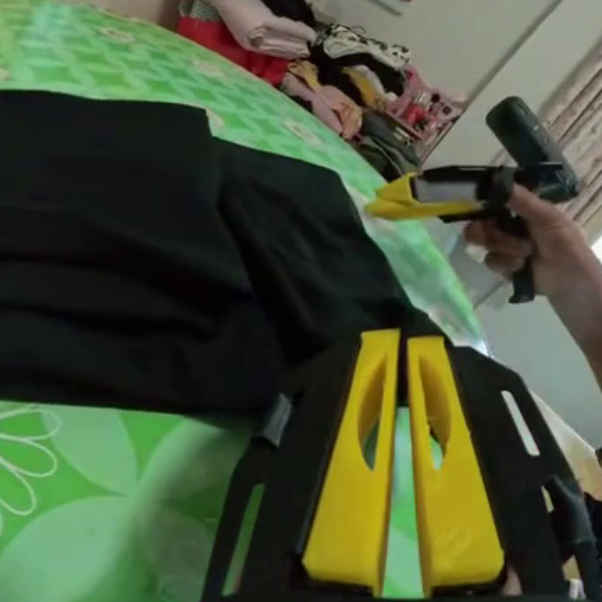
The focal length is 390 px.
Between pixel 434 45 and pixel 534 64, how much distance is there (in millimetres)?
525

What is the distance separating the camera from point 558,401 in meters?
1.915

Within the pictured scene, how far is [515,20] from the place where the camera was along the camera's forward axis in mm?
1466

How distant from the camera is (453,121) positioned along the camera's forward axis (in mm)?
1744

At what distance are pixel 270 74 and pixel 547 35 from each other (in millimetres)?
1313

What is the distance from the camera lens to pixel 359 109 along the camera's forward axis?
1.570 metres

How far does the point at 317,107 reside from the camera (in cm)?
150.4

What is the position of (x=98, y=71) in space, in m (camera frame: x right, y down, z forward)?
(-0.246, -0.263, 0.388)

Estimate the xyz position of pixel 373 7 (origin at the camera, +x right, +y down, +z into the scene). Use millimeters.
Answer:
(295, -1572, 1740)

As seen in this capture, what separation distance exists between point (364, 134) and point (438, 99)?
0.546 meters

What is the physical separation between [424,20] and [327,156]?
1725mm

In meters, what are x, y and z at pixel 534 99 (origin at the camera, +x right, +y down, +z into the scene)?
(1.054, -1.004, 1.504)

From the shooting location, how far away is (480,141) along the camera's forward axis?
170.1 cm

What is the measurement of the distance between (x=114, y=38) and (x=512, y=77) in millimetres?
1773

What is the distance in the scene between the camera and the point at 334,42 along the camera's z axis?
1.467 m

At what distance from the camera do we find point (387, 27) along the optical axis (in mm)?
1769

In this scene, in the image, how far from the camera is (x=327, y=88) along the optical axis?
153.3 cm

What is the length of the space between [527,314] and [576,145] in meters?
0.930
